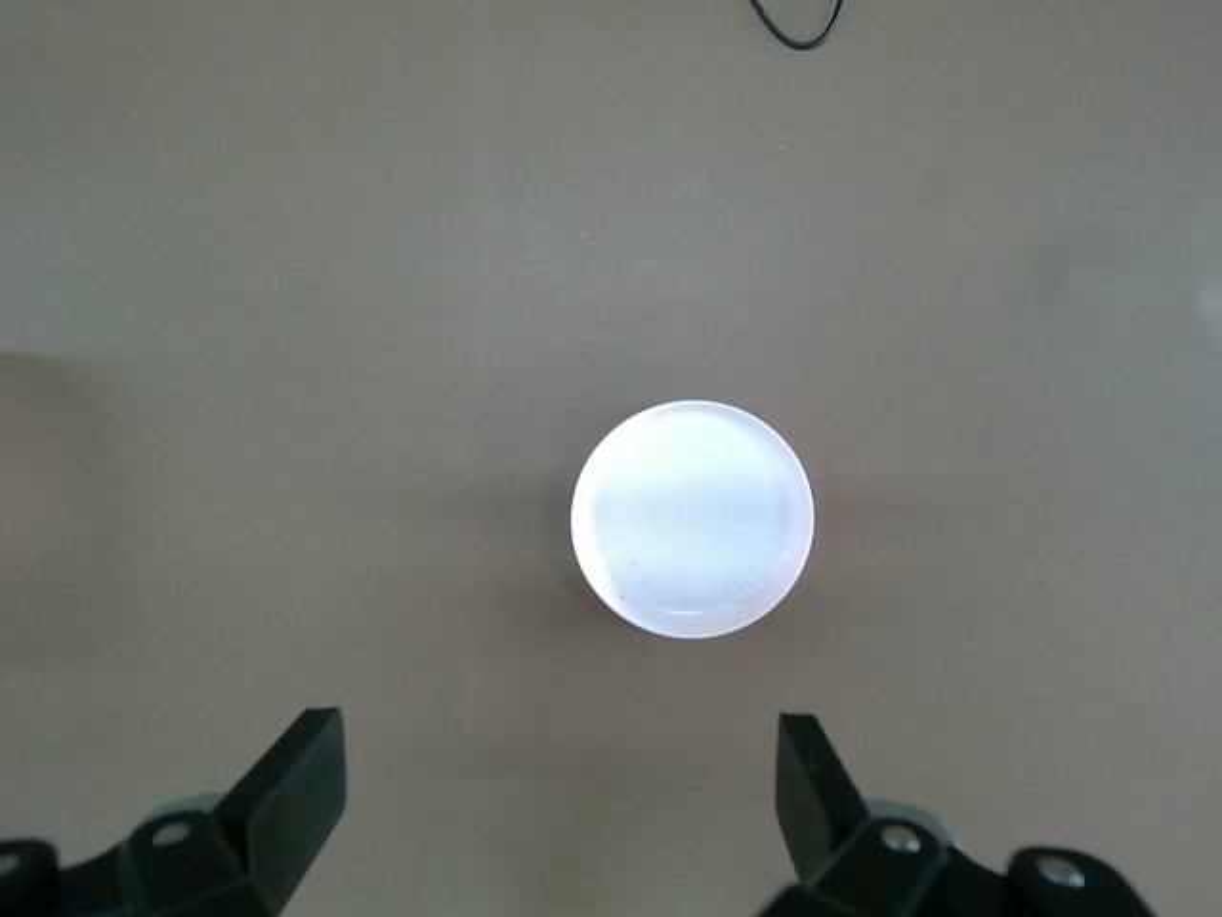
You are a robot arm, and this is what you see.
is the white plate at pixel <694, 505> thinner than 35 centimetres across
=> yes
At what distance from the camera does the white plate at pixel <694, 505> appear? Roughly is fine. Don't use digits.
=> fifty-eight centimetres
